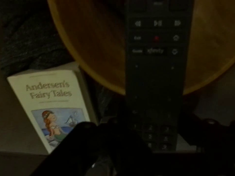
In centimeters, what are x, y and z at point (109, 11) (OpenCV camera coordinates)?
(-1.4, -13.1, 30.9)

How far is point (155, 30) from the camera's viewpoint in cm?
11.8

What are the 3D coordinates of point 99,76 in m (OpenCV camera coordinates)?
(-0.024, -0.015, 0.235)

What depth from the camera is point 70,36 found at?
21.4 cm

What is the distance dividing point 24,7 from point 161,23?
0.705ft

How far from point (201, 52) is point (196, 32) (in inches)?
1.58

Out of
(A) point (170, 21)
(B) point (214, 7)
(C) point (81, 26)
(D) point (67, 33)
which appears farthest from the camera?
(B) point (214, 7)

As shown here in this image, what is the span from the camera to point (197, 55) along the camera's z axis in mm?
300

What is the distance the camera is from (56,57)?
0.279 metres

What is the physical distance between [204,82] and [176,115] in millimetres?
157

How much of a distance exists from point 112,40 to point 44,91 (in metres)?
0.148

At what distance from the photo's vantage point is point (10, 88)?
0.342 m

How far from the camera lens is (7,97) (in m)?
0.347

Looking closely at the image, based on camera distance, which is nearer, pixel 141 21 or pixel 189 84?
pixel 141 21

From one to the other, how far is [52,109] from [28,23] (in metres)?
0.147

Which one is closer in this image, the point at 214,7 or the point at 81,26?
the point at 81,26

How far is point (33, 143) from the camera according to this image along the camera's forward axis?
1.309 feet

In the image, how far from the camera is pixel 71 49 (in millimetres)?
212

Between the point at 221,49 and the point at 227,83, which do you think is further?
the point at 227,83

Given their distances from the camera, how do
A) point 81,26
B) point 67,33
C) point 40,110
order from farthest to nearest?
1. point 40,110
2. point 81,26
3. point 67,33

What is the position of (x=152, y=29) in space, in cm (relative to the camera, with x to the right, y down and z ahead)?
(2.3, -3.8, 11.8)

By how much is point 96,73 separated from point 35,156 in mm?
308

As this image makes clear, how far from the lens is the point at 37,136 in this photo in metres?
0.391
